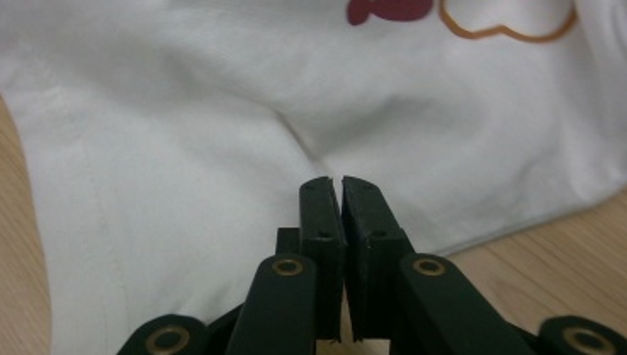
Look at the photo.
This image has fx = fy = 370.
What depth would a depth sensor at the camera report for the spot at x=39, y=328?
10.5 centimetres
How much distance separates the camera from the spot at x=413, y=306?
6.1 centimetres
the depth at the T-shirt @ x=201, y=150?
10.8 centimetres
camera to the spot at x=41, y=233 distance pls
11.5 centimetres
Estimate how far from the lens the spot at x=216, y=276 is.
9.4 centimetres
